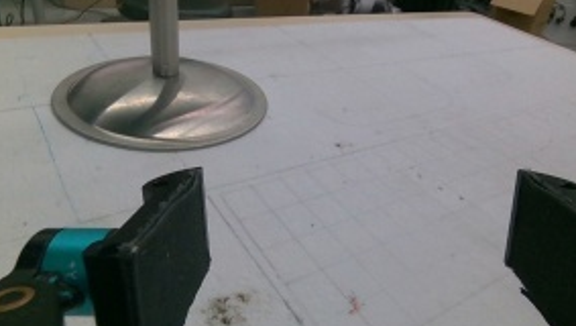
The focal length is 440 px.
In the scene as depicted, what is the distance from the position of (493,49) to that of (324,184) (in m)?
0.414

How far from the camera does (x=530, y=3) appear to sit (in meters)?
2.579

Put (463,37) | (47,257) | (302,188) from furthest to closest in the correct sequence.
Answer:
(463,37) > (302,188) > (47,257)

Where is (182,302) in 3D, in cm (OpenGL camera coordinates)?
(-2.0, -2.7, -8.7)

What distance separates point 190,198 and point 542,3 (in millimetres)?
3069

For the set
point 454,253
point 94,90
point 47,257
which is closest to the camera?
point 47,257

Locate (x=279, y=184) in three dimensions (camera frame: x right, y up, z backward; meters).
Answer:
(-0.004, -0.013, -0.264)

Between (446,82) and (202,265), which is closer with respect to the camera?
(202,265)

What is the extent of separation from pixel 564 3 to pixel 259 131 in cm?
433.0

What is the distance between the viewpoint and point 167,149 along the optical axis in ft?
0.917

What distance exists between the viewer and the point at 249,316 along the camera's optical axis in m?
0.185

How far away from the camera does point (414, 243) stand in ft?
0.768

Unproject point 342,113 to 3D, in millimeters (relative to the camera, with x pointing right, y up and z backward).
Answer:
(44, 40, -353)

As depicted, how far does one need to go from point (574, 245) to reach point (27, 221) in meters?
0.224

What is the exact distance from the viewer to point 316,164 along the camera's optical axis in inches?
11.29

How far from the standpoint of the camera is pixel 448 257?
0.228 m

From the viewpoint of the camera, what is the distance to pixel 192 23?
485 mm

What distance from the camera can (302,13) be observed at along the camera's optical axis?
237.7 centimetres

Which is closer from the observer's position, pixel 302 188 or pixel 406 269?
pixel 406 269

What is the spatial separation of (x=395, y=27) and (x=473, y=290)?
451 millimetres

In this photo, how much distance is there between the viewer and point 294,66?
421 mm

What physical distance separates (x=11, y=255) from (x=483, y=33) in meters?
0.631

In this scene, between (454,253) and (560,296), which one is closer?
(560,296)
